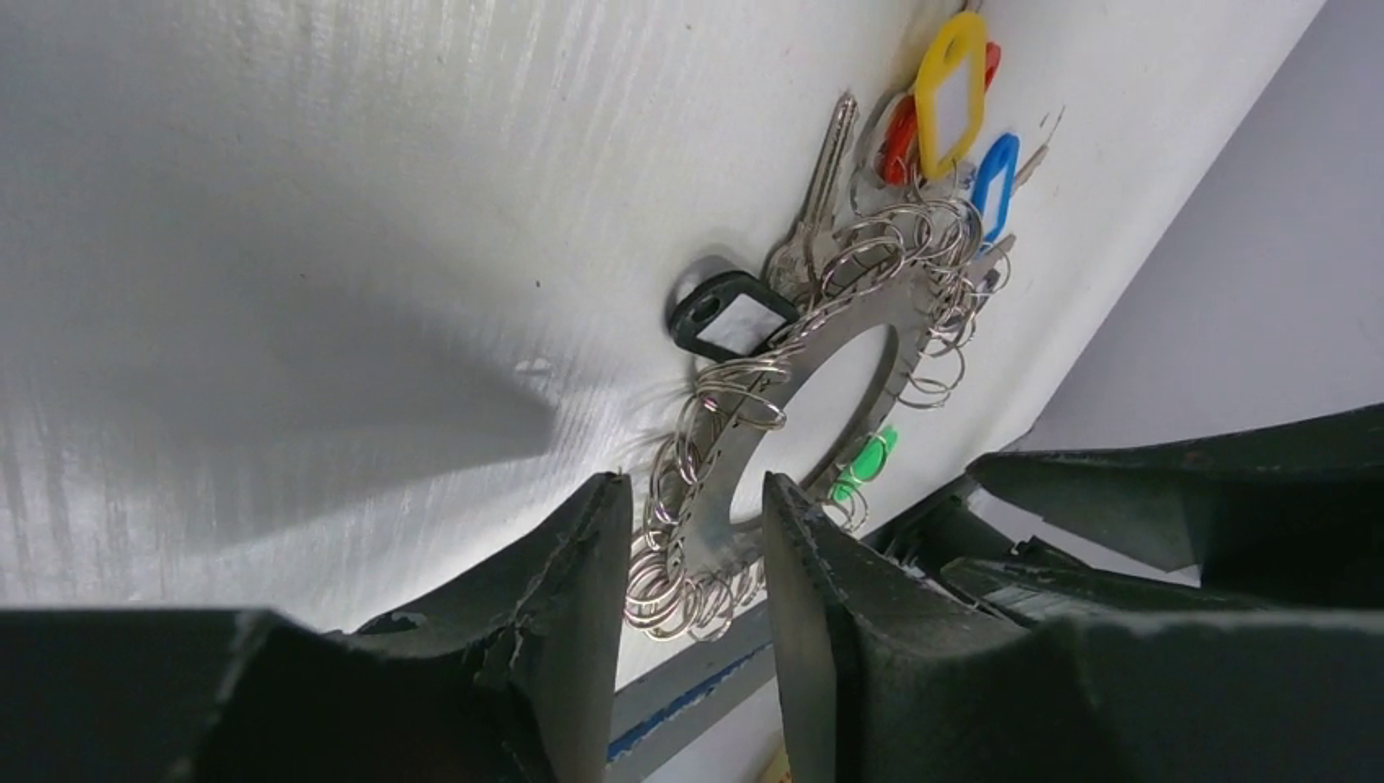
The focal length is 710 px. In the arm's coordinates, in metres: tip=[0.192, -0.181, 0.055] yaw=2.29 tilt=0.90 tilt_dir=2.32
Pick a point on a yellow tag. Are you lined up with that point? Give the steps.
Yellow tag: at (949, 88)
Spot straight below the gripper: (589, 416)
Offset right in the picture: about 0.111 m
Offset up in the picture: about 0.043 m
Picture right, in the arm's axes = (cos(yaw), sin(yaw)) = (cos(2.29), sin(2.29)) = (-0.659, 0.752)
Picture up, in the arm's axes = (-sin(yaw), cos(yaw)) = (-0.752, -0.659)
Move = offset right * picture right + offset up * picture up = 0.111 * (-0.659, 0.752) + 0.043 * (-0.752, -0.659) = (-0.105, 0.055) m
Target = tip + move = (0.192, -0.181) + (-0.105, 0.055) = (0.087, -0.126) m
Length of the move = sqrt((-0.105)^2 + 0.055^2) = 0.119 m
Lined up (within 0.02 m)? 0.119 >= 0.02, so no
